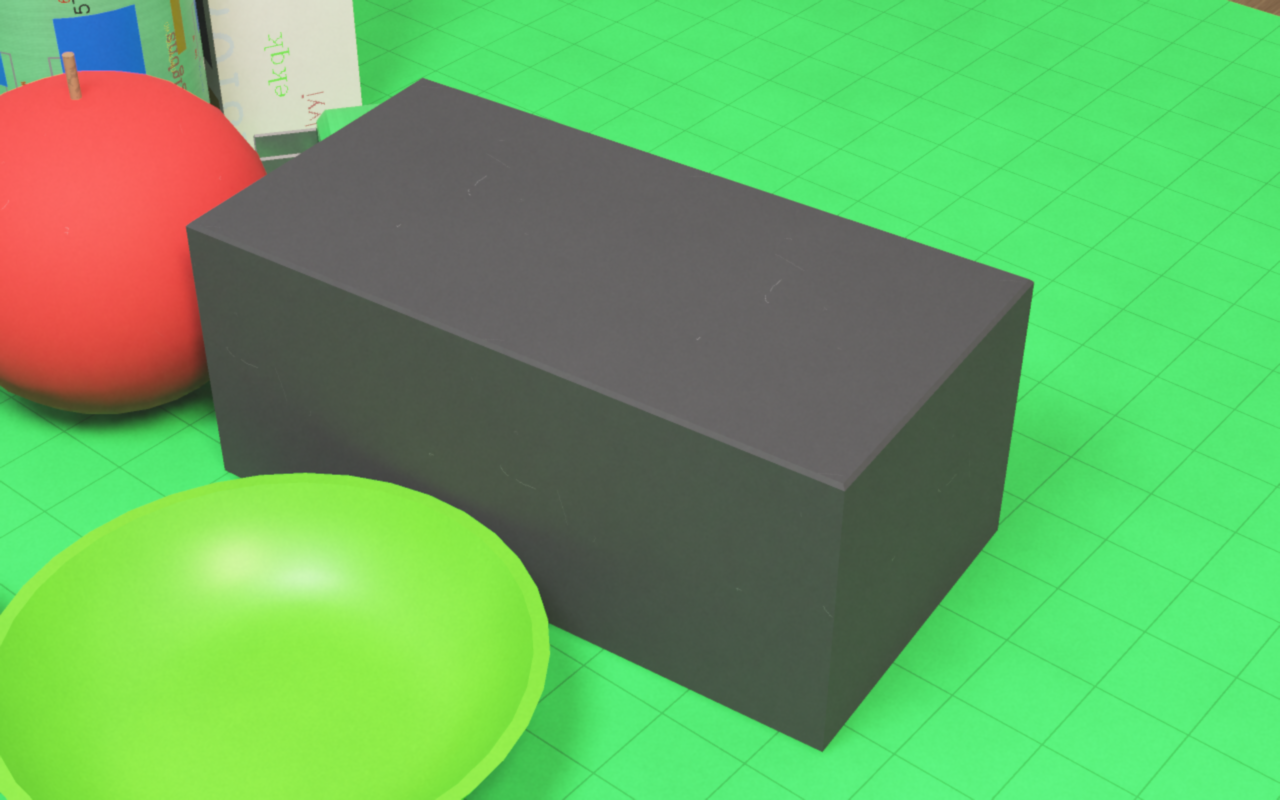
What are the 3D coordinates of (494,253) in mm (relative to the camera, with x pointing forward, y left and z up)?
(386, 29, 29)

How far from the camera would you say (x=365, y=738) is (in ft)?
1.199

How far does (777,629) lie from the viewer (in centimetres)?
35.6

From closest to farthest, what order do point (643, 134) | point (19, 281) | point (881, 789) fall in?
point (881, 789) → point (19, 281) → point (643, 134)

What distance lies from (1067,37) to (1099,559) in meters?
0.246

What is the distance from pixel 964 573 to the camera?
409mm

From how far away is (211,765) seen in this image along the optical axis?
0.360 metres

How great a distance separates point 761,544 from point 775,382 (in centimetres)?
2.9

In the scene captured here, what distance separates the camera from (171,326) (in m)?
0.417

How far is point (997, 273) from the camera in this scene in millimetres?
381

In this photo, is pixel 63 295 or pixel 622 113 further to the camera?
pixel 622 113

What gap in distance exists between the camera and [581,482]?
36.7cm

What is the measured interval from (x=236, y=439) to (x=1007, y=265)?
203 millimetres

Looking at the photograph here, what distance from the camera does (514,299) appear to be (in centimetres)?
37.3

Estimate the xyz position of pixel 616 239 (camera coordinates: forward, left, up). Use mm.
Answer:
(391, 5, 32)

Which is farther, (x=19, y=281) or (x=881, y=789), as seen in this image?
(x=19, y=281)

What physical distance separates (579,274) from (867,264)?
0.057 meters

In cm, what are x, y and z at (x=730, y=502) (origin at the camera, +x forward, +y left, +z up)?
(34.6, -1.6, -1.8)

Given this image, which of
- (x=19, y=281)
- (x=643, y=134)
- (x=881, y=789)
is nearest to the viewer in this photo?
(x=881, y=789)

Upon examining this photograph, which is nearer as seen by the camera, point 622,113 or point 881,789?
point 881,789

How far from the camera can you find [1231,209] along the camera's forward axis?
52.5 centimetres

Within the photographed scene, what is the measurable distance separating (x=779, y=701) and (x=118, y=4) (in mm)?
241

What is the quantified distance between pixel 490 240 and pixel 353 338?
0.111 ft
